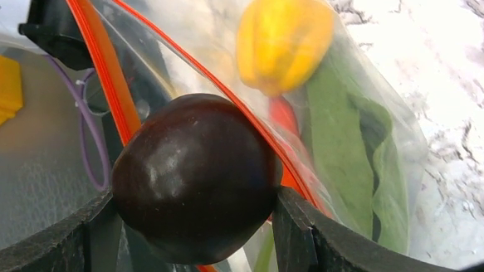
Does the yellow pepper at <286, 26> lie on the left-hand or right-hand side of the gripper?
Right.
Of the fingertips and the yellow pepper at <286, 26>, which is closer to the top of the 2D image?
The yellow pepper at <286, 26>.
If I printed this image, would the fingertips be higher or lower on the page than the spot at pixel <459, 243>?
Higher.
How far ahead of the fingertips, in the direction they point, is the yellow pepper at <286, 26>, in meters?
0.172 m.
